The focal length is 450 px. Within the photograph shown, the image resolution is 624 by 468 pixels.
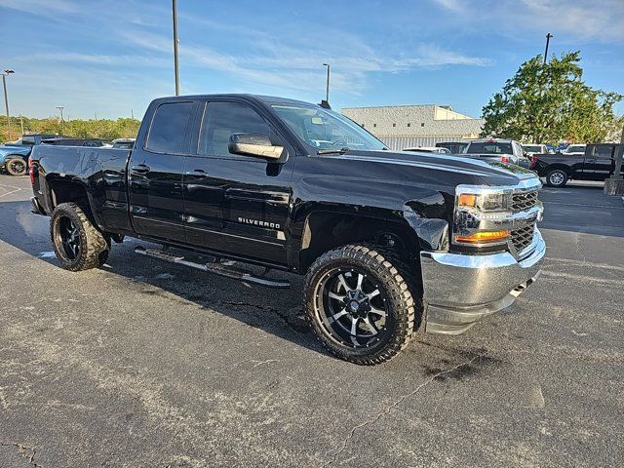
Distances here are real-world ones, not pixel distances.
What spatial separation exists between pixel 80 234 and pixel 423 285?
4064mm

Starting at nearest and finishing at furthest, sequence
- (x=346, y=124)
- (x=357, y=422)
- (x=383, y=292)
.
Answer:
(x=357, y=422) → (x=383, y=292) → (x=346, y=124)

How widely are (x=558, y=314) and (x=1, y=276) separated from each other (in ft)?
19.6

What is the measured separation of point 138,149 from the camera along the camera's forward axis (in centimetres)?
459

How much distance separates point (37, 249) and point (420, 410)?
6.02 metres

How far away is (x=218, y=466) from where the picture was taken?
2238mm

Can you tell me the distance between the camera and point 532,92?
1125 inches

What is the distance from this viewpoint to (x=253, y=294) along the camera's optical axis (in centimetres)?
472

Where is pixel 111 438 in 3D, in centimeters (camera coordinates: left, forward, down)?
(107, 242, 109)

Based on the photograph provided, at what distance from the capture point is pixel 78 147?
5.20 metres

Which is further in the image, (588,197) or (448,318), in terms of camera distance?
(588,197)

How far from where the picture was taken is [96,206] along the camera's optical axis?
5004 millimetres

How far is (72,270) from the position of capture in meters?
5.36

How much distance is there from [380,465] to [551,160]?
63.2 ft

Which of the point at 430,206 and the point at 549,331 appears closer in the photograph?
the point at 430,206

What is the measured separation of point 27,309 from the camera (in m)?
4.21

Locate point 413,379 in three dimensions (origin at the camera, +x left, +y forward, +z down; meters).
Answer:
(-0.69, 3.06, 0.98)

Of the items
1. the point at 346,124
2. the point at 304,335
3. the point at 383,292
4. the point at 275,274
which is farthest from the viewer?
the point at 275,274

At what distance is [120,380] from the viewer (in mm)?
2990

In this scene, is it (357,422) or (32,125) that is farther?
(32,125)

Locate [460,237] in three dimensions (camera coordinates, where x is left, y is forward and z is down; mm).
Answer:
(-936, 2854, 21)

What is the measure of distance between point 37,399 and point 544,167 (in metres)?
19.9

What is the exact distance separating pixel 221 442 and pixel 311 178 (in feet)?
6.12
